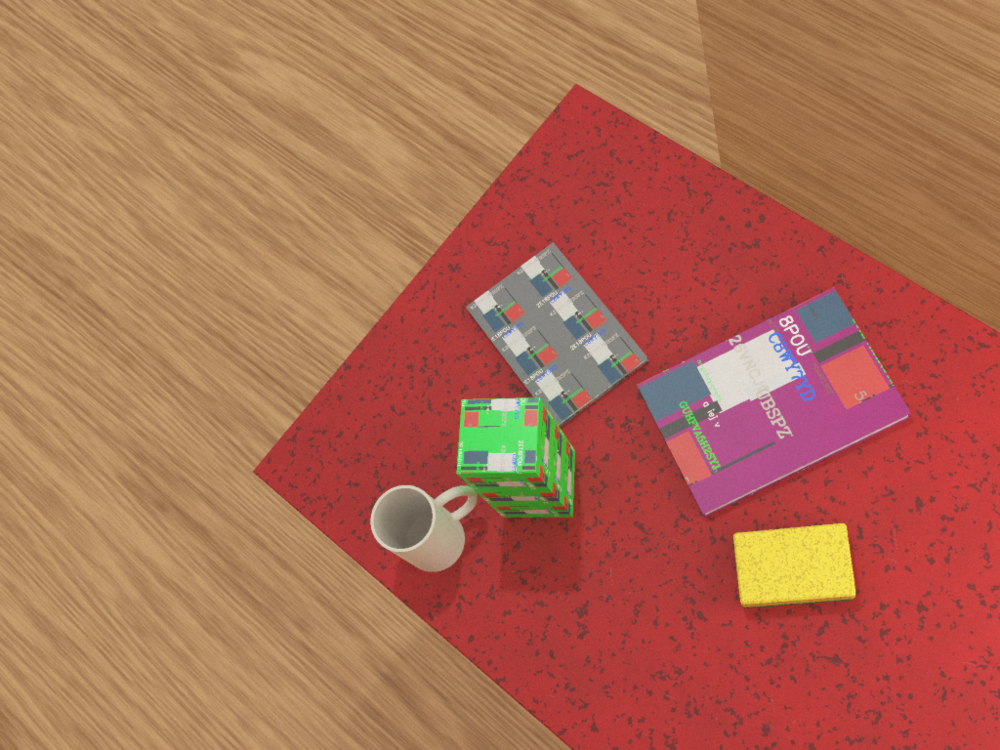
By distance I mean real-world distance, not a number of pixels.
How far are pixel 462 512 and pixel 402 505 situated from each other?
6.2cm

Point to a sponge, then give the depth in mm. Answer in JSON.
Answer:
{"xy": [794, 565], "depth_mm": 1155}

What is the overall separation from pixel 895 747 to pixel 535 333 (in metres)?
0.545

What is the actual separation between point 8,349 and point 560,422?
1477mm

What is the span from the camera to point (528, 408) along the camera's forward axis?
110.9cm

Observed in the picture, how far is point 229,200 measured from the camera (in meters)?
2.336

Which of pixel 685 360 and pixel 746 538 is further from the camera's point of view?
pixel 685 360

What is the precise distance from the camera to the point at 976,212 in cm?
153.4

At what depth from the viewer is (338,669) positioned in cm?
197.4

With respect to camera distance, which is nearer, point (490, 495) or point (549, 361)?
point (490, 495)

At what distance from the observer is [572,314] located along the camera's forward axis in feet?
4.314

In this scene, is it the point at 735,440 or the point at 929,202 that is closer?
the point at 735,440

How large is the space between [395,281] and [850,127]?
35.55 inches

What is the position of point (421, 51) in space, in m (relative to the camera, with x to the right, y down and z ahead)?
(-0.152, -0.626, 2.344)

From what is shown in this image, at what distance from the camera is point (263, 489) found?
2114 mm

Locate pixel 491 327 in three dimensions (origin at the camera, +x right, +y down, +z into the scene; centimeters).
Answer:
(-0.9, -5.2, 133.3)

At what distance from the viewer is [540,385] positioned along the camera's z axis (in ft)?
4.254

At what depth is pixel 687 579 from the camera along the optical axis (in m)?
1.202
